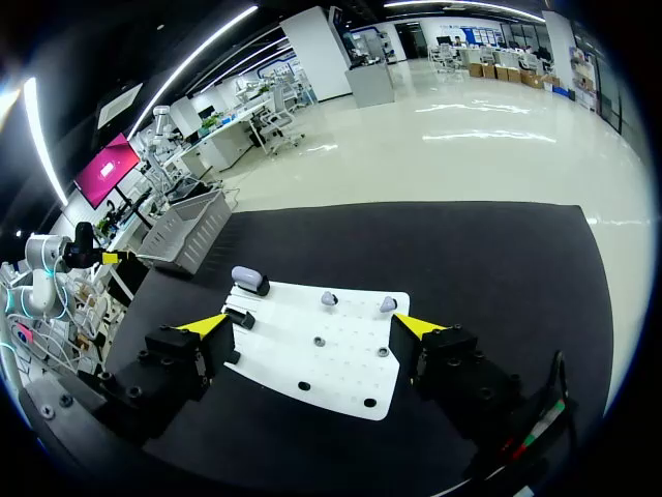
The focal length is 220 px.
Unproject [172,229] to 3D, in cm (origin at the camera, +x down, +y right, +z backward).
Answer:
(-4.6, -53.7, -67.5)

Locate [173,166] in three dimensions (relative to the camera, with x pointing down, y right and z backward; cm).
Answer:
(-156.0, -299.0, -359.3)

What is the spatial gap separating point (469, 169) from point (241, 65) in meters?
6.41

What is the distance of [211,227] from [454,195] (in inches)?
59.21

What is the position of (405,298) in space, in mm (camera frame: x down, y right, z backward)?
(70, 108, -250)

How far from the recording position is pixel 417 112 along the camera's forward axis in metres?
2.51

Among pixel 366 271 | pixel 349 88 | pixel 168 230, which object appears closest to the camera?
pixel 366 271

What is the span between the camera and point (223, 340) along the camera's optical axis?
0.301ft

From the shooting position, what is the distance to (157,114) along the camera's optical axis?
69.36 inches

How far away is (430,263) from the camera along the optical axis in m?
0.27

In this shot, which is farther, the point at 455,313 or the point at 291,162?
the point at 291,162

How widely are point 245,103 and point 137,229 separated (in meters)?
3.52

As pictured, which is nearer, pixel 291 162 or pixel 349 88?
pixel 291 162

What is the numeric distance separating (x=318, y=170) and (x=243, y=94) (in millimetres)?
3344

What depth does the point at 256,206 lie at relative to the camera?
2.25 meters

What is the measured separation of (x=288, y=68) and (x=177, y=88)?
3044 millimetres

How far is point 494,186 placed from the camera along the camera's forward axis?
3.896ft

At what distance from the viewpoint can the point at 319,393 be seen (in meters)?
0.21

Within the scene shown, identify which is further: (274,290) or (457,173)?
(457,173)

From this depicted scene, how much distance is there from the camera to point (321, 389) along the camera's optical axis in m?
0.21

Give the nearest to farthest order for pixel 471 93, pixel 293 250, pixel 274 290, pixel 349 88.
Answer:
pixel 274 290 < pixel 293 250 < pixel 471 93 < pixel 349 88

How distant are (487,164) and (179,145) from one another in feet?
14.43

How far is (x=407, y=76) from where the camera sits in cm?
404.7
